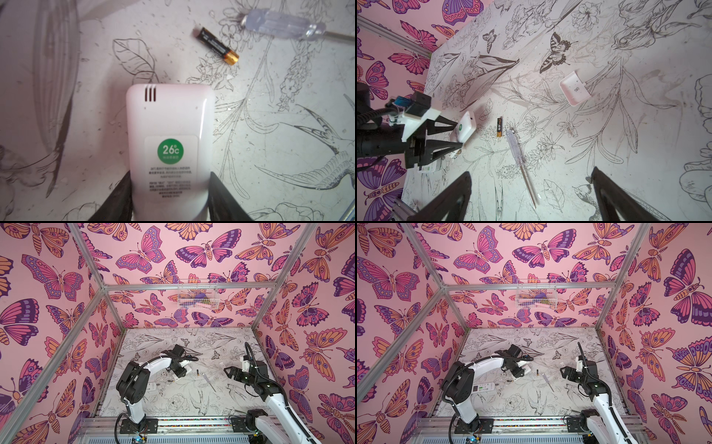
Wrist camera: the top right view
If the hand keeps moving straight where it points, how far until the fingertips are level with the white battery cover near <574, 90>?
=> 153 mm
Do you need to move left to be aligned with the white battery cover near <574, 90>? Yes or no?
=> No
